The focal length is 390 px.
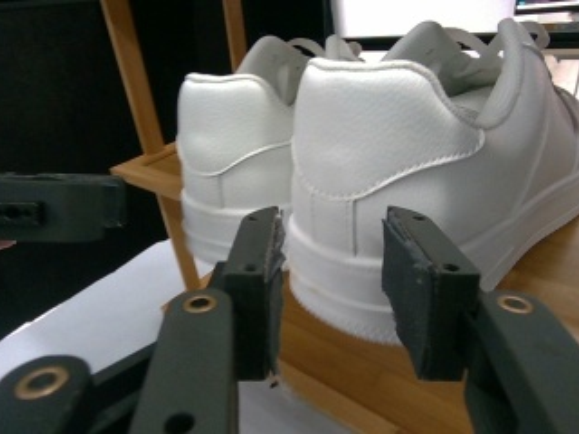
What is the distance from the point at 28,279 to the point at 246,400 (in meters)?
1.198

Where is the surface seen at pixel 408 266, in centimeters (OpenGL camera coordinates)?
(2.5, -1.1, -8.3)

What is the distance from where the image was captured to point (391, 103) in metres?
0.130

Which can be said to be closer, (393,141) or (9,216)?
(393,141)

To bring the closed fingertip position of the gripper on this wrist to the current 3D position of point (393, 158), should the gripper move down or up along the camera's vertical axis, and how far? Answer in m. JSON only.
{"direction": "up", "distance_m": 0.027}

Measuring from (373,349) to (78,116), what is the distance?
1248mm

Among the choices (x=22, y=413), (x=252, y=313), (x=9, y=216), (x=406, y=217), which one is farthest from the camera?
(x=9, y=216)

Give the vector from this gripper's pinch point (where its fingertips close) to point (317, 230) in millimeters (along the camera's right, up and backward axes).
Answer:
(0, 1, -45)

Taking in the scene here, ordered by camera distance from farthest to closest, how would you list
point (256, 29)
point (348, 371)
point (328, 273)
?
point (256, 29) → point (348, 371) → point (328, 273)

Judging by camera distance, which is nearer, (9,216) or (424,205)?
(424,205)

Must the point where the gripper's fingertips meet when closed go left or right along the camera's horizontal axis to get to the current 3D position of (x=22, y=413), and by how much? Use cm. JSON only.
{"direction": "left", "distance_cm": 4.4}

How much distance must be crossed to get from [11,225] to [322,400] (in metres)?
0.274

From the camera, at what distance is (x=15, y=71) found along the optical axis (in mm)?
1128

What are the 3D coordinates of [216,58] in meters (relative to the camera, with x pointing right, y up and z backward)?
(-0.291, 0.632, -1.573)

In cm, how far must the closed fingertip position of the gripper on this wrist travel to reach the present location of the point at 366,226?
3.3

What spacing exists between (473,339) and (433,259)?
0.016m

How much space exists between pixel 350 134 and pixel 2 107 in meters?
1.327

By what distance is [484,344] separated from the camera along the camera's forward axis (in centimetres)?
6.4

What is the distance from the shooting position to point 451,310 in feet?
0.236

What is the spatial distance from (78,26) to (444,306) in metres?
1.444

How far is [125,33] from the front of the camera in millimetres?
321

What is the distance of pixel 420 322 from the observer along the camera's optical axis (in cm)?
7.6

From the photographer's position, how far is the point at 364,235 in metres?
0.142

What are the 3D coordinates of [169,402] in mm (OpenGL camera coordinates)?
(-15, -23, -48)

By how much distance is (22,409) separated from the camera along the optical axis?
48 mm

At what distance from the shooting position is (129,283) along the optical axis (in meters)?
0.540
